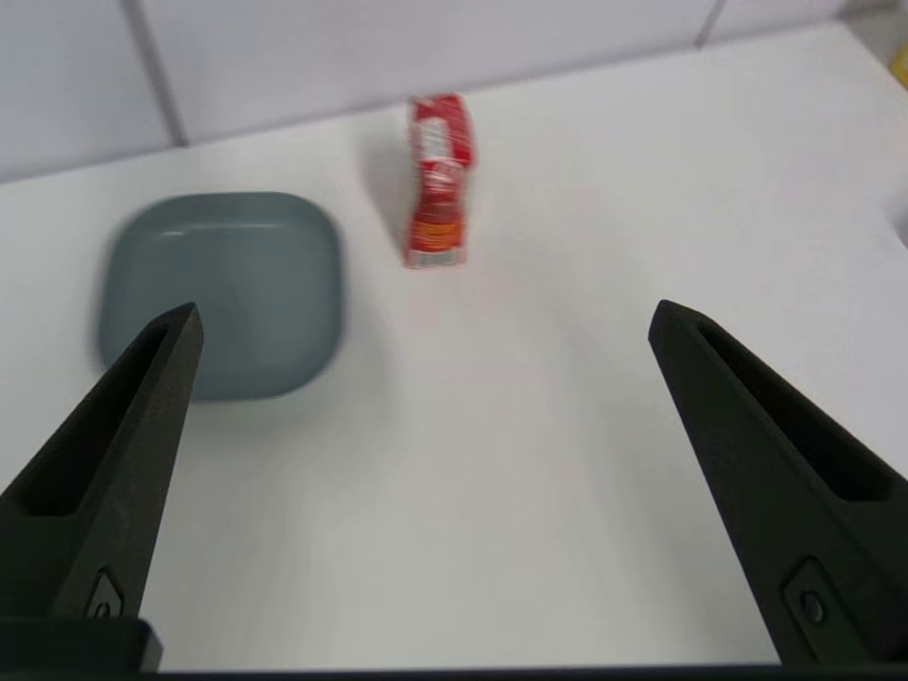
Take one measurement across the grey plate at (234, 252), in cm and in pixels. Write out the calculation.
Actual span: about 14.3 cm
Edges: (105, 296), (341, 296)
Apparent span = 341 - 105 = 236 px
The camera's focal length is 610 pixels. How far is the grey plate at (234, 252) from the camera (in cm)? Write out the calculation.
Depth = focal length * actual span / apparent span = 610 * 14.3 / 236 = 37.0 cm
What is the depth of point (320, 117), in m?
0.439
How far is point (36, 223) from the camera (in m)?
0.400
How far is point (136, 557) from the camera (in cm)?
8.6
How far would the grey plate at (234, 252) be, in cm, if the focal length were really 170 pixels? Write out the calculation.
Depth = focal length * actual span / apparent span = 170 * 14.3 / 236 = 10.3 cm
